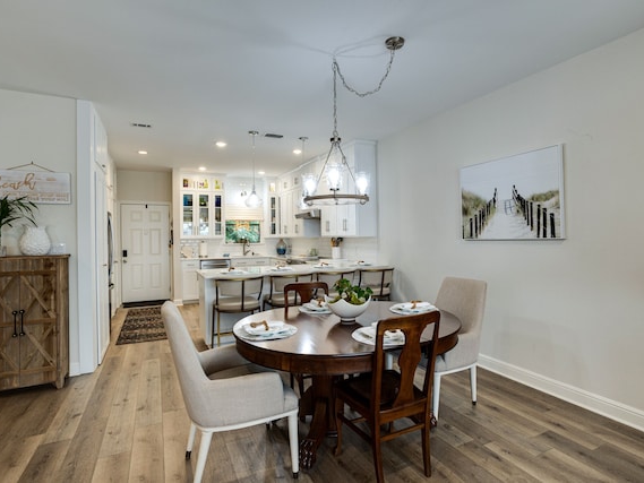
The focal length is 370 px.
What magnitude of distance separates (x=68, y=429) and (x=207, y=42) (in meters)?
2.85

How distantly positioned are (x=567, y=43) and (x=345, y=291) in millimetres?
2364

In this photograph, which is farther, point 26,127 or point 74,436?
point 26,127

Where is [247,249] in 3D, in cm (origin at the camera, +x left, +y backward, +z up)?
(162, -799, -17)

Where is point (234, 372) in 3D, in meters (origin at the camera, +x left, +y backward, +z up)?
(0.52, -2.21, -0.79)

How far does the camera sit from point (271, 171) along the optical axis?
737cm

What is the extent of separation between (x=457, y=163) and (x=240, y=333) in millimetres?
2898

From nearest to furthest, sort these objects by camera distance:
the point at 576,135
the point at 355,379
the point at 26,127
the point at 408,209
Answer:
the point at 355,379 < the point at 576,135 < the point at 26,127 < the point at 408,209

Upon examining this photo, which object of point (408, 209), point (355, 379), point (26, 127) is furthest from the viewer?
point (408, 209)

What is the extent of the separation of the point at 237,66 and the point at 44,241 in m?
2.31

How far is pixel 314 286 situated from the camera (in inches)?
127

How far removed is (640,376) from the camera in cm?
245

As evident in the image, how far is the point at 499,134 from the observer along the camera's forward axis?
3402 millimetres

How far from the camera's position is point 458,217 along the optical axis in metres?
3.84

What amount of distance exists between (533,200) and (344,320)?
6.45 ft

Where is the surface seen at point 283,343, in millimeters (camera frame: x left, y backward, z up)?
(207, -1989, -553)

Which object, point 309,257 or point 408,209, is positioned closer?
point 408,209

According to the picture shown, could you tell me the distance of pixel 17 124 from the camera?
337 centimetres

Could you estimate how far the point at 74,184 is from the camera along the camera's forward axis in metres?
3.52

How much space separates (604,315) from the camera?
2637 mm

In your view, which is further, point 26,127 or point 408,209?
point 408,209

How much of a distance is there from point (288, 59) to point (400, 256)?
2.84m

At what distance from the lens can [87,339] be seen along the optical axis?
359cm
